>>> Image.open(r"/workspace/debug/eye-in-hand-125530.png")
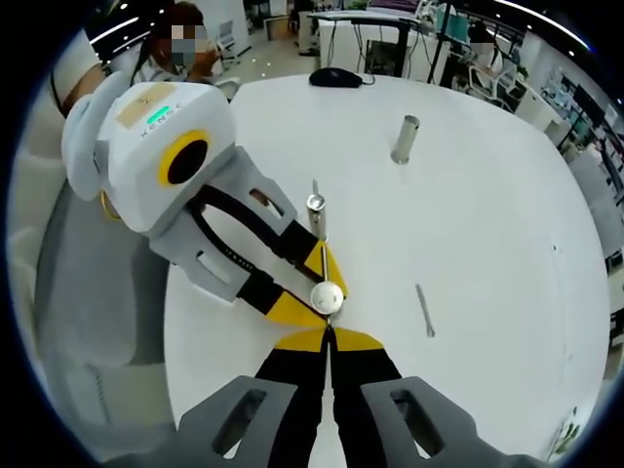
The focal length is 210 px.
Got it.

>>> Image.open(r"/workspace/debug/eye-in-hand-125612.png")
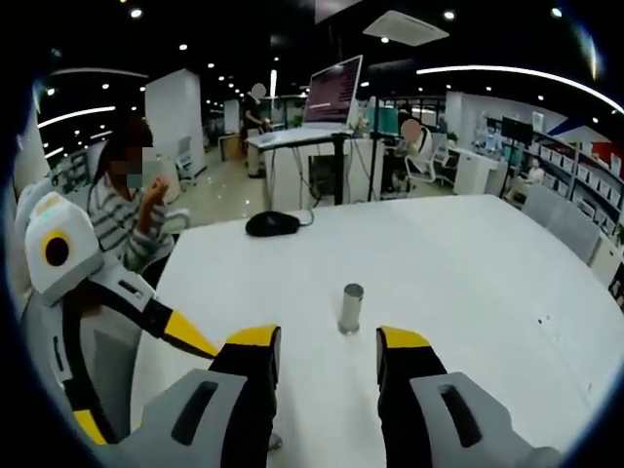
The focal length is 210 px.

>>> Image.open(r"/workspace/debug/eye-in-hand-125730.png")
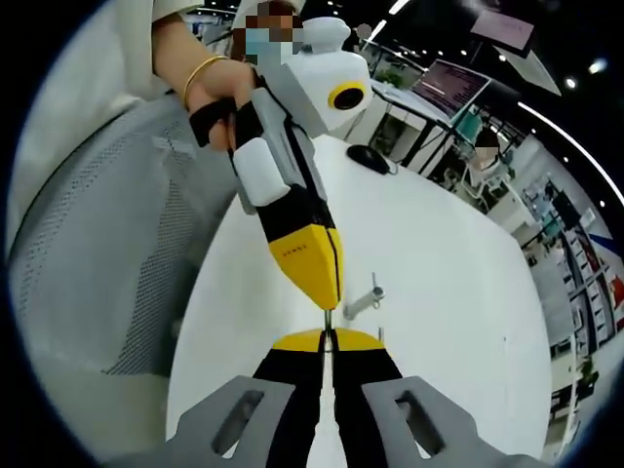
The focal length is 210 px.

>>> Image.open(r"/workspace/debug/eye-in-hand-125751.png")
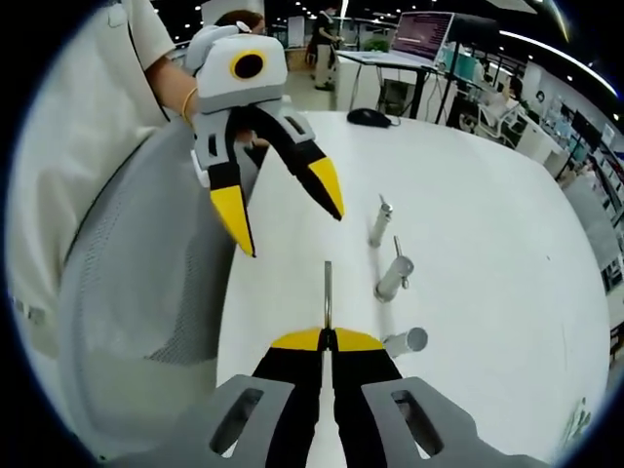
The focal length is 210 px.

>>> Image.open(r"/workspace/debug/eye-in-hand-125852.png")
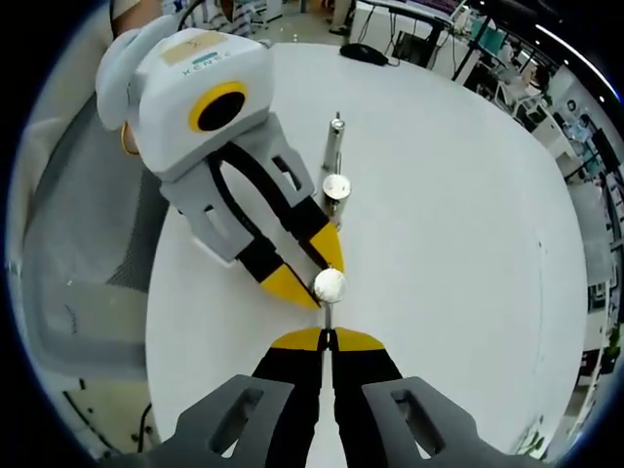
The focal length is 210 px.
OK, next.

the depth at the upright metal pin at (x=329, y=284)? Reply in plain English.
Somewhere near 0.11 m.
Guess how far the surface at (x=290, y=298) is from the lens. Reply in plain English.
I'd say 0.13 m.
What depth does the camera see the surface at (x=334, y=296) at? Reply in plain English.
Close to 0.11 m.
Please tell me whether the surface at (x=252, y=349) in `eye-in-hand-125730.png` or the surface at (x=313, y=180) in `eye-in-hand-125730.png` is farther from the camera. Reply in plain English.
The surface at (x=252, y=349) in `eye-in-hand-125730.png`, by depth.
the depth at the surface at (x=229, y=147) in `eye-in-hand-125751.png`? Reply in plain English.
About 0.13 m.
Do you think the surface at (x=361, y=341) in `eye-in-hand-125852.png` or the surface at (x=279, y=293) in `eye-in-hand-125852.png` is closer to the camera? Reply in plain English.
The surface at (x=361, y=341) in `eye-in-hand-125852.png`.
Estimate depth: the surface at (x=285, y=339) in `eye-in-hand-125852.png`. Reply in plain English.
The depth is 0.09 m.
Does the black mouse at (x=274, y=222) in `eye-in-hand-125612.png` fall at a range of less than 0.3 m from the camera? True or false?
false
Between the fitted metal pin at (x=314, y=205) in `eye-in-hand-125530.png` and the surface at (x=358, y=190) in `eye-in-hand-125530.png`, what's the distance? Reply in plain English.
Roughly 0.10 m in a straight line.
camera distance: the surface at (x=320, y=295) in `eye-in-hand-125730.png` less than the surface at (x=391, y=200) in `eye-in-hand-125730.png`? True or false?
true
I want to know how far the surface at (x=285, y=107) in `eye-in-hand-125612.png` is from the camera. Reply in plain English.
That's 4.18 m.
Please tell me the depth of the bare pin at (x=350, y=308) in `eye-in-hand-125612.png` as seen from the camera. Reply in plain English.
Around 0.19 m.
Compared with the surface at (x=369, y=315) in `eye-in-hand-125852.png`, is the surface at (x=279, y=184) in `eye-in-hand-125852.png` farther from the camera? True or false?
false
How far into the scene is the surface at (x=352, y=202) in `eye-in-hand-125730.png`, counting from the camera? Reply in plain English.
I'd say 0.35 m.
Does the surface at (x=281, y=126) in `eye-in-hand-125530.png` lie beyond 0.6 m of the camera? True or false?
false
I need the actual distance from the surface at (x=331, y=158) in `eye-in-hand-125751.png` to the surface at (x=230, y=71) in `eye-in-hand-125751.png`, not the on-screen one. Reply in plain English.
0.27 m or so.
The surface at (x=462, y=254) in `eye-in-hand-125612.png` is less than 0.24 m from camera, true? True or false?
false
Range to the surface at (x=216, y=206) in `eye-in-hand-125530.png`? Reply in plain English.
Around 0.13 m.
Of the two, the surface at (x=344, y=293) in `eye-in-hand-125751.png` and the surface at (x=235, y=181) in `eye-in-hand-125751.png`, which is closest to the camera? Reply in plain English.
The surface at (x=235, y=181) in `eye-in-hand-125751.png`, it seems.
